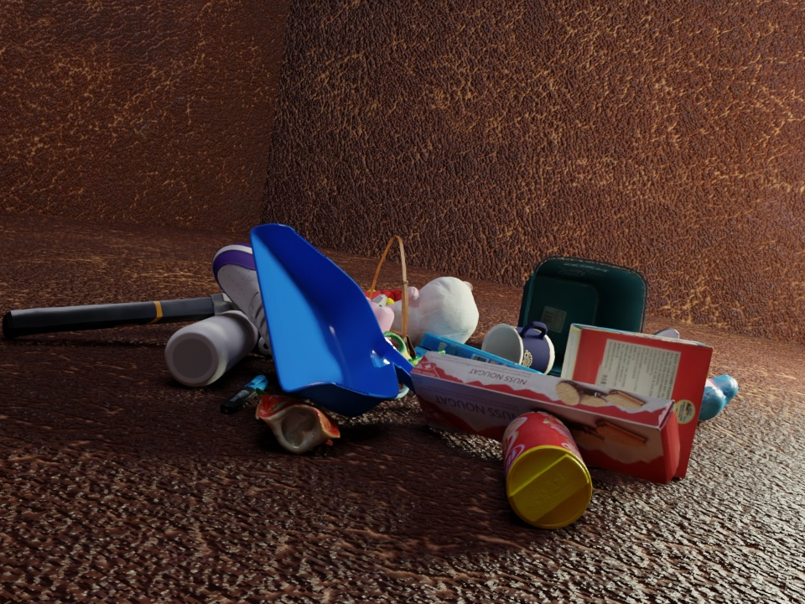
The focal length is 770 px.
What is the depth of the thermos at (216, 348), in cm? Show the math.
Opposite edges: (171, 375), (245, 316)
Actual size parallel to the image plane: about 11.7 cm
Size in pixels = sqrt((245 - 171)^2 + (375 - 316)^2) = 95 px
Depth = focal length * actual size / size in pixels = 770 * 11.7 / 95 = 94.8 cm
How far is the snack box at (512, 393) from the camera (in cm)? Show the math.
Opposite edges: (413, 389), (679, 444)
Actual size parallel to the image plane: about 26.8 cm
Size in pixels = sqrt((679 - 413)^2 + (444 - 389)^2) = 272 px
Depth = focal length * actual size / size in pixels = 770 * 26.8 / 272 = 75.9 cm
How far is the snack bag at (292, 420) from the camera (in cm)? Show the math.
Opposite edges: (267, 393), (318, 445)
Actual size parallel to the image plane: about 7.2 cm
Size in pixels = sqrt((318 - 267)^2 + (445 - 393)^2) = 73 px
Depth = focal length * actual size / size in pixels = 770 * 7.2 / 73 = 75.9 cm
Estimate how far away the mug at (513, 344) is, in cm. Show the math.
Opposite edges: (485, 335), (554, 359)
Actual size parallel to the image plane: about 11.2 cm
Size in pixels = sqrt((554 - 485)^2 + (359 - 335)^2) = 73 px
Depth = focal length * actual size / size in pixels = 770 * 11.2 / 73 = 118.1 cm
